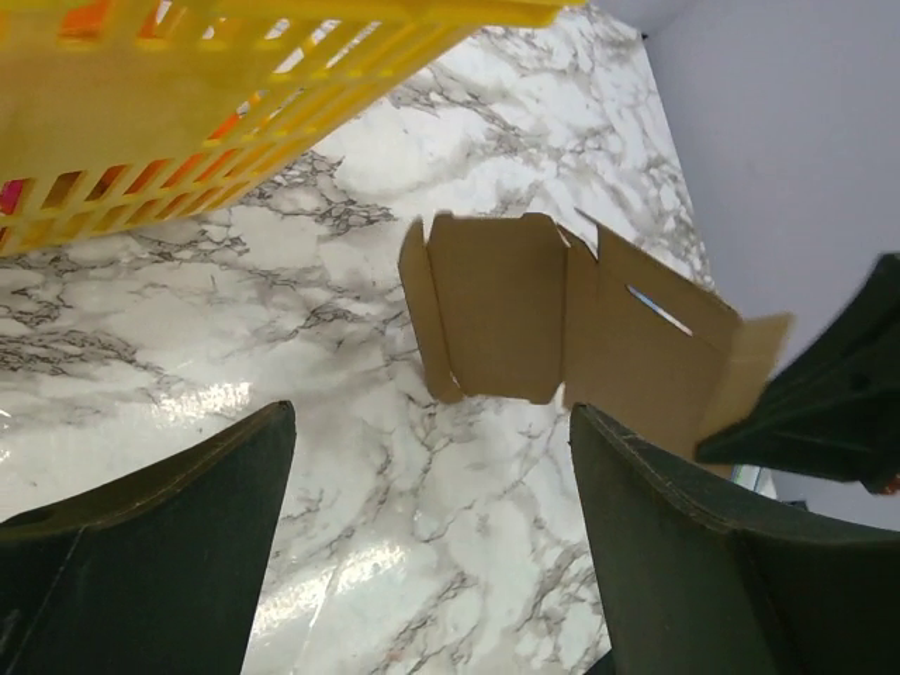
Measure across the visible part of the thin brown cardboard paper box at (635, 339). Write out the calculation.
Actual size ≈ 19.1 cm
Edges: (404, 286), (770, 371)
Size in pixels = √((770 - 404)² + (371 - 286)²) = 376 px
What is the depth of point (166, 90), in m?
0.15
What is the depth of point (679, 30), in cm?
82.0
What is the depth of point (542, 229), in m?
0.29
